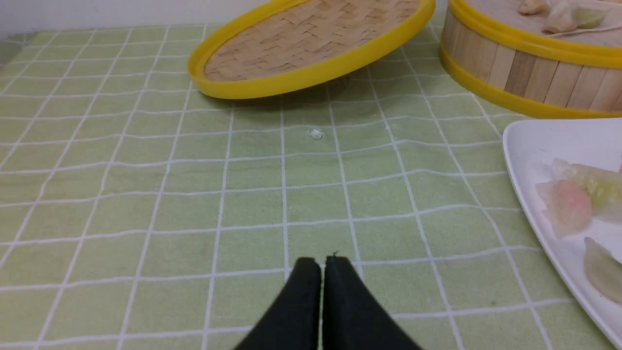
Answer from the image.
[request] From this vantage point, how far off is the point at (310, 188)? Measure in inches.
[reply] 13.5 inches or so.
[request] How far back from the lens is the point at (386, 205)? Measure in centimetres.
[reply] 32.7 centimetres.
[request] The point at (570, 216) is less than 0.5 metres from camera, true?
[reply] Yes.
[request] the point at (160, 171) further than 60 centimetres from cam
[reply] No.
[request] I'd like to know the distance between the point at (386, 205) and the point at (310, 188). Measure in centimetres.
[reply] They're about 6.1 centimetres apart.
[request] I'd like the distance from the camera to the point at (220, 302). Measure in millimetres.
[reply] The depth is 270 millimetres.
